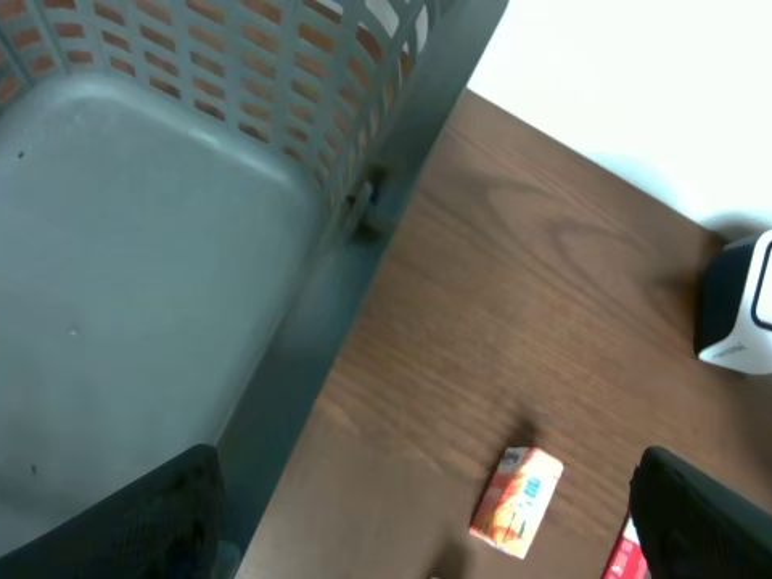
Relative to the jaws, the side-to-side position of the basket located at x=97, y=242 is 206 mm to the left.
Counting only the direction the gripper points, the basket located at x=97, y=242 is ahead of the jaw tips by 238 mm.
